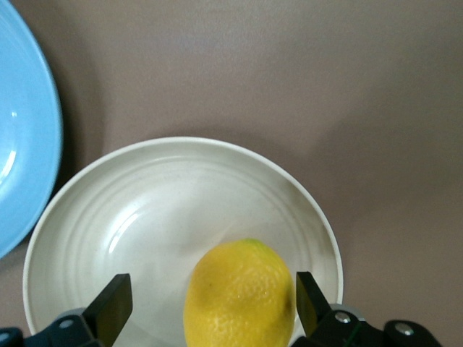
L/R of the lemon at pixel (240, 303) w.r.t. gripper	Right
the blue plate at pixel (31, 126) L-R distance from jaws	Left by 11 centimetres
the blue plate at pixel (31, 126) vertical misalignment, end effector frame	Up by 9 centimetres
